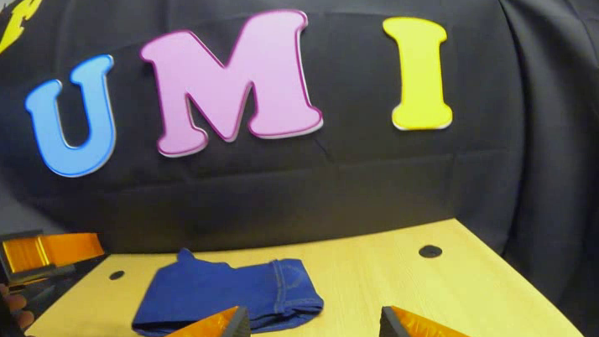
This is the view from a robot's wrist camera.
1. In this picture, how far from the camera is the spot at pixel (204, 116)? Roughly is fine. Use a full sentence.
The z-distance from the camera to the spot at pixel (204, 116) is 52 centimeters.
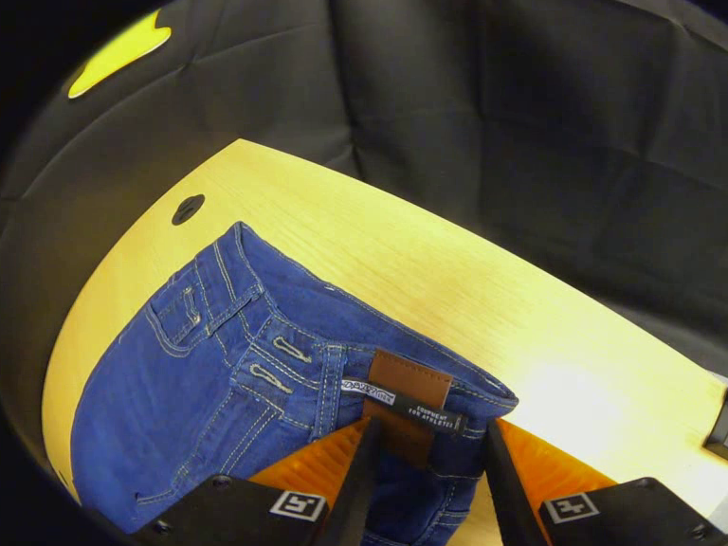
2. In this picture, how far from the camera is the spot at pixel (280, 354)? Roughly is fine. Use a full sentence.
The z-distance from the camera to the spot at pixel (280, 354) is 18 centimeters.
